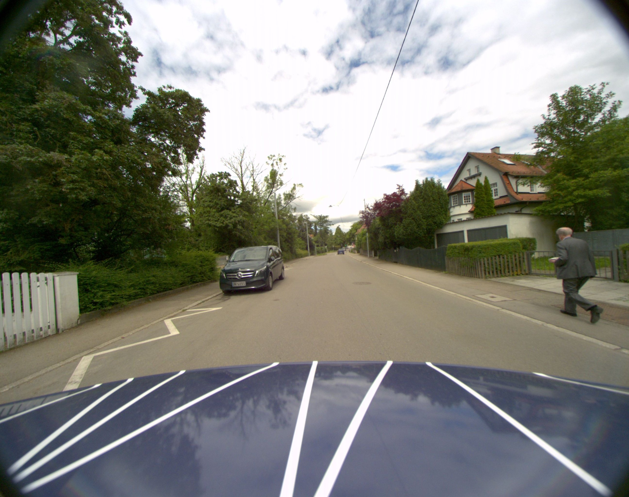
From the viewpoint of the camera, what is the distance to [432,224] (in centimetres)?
1558

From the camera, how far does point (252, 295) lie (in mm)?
8514

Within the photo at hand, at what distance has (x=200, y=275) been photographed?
11.1m

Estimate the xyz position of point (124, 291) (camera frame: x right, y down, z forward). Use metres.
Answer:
(-5.70, 1.21, 6.59)

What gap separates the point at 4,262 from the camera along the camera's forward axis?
18.2 feet

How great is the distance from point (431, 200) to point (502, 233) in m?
4.60

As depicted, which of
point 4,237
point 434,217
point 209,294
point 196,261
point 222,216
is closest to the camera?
point 4,237

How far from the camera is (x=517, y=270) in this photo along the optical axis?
812cm

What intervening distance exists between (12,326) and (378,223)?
19.8 metres

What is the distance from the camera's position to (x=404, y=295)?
7.38m

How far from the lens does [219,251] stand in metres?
21.5

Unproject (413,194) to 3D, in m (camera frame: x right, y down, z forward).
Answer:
(7.01, -4.10, 15.92)

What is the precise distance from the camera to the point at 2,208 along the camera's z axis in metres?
5.21

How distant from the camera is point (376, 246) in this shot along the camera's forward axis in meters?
24.6

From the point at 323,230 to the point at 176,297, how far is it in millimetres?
56284

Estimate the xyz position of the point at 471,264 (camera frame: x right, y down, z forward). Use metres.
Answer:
(6.18, 0.55, 8.78)

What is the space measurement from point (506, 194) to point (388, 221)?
12.1m

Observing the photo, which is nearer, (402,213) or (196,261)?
(196,261)

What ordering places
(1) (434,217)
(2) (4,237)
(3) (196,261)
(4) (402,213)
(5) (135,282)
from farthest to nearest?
(4) (402,213) → (1) (434,217) → (3) (196,261) → (5) (135,282) → (2) (4,237)

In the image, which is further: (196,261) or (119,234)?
(196,261)

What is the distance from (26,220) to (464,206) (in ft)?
95.2

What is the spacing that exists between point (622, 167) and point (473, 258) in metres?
9.09

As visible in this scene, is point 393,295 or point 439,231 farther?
point 439,231
